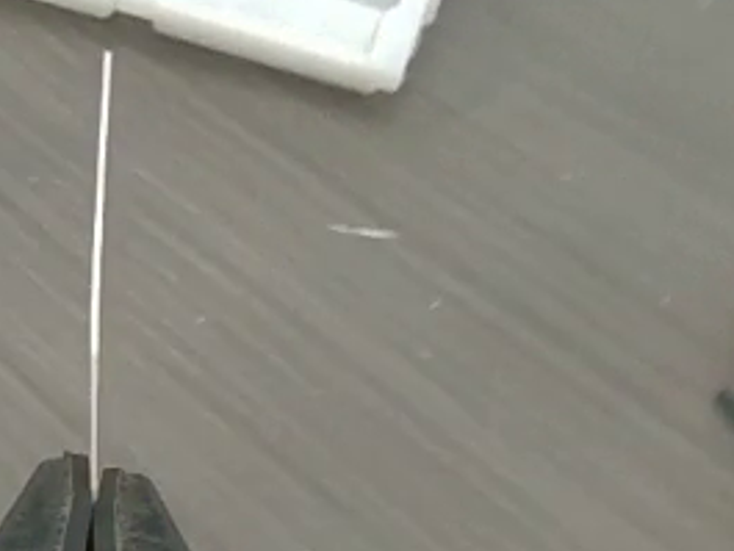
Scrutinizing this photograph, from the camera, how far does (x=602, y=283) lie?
0.475 meters

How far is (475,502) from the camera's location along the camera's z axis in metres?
0.389

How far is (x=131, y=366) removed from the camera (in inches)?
15.56

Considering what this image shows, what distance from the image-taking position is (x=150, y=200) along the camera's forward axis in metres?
0.454

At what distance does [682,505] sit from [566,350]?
0.068 m

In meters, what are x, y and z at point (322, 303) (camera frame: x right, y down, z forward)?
(-0.017, 0.010, 0.436)

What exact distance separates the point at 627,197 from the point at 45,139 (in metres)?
0.234

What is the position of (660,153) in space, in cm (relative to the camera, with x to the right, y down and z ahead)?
(11.8, -5.0, 54.1)

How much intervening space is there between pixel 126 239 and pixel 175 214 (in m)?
0.024

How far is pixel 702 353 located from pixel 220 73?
0.221 m

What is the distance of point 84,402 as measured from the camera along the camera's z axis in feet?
1.249

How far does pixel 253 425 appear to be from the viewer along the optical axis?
39.1 centimetres

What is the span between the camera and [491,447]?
406 millimetres

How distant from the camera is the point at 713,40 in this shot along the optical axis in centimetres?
61.3

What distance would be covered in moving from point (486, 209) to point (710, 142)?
119 millimetres

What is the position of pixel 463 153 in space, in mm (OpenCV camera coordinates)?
(36, -49, 513)

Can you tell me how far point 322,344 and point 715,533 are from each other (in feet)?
0.453

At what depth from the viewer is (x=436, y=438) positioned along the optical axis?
0.404m
